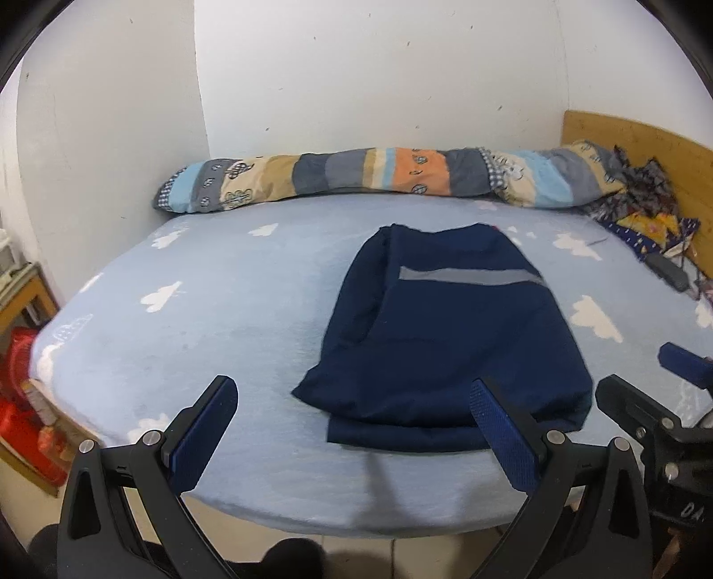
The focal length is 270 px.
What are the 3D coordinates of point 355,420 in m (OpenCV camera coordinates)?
(0.001, 0.091, 0.191)

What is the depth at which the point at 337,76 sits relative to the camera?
0.95 meters

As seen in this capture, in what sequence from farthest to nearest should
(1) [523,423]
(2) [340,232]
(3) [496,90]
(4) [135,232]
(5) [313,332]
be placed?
(3) [496,90]
(4) [135,232]
(2) [340,232]
(5) [313,332]
(1) [523,423]

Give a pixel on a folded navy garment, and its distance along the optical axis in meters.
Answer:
[446,338], 0.243 meters

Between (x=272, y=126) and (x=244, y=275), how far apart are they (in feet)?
3.46

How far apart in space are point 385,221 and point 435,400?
1.589 feet

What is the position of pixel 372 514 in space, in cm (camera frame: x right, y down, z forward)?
(1.4, 16.5, 16.1)

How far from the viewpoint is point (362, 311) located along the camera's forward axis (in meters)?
0.28

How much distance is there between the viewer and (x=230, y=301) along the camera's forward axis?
0.39 meters

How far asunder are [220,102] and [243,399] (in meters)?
1.46

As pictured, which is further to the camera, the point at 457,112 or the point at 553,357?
the point at 457,112

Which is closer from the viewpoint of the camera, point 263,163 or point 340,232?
point 340,232

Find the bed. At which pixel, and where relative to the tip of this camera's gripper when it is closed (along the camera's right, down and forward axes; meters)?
(200, 320), offset (-0.221, -0.002, 0.222)

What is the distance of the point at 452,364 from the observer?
216 millimetres

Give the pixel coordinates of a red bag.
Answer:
(22, 400)

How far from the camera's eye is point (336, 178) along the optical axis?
2.508 ft

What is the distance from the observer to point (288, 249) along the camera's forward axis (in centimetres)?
51.9

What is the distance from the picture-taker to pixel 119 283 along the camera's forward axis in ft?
1.64

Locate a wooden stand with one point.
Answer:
[26,290]

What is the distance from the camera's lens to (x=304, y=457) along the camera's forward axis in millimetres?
201

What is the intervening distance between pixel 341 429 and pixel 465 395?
0.313ft
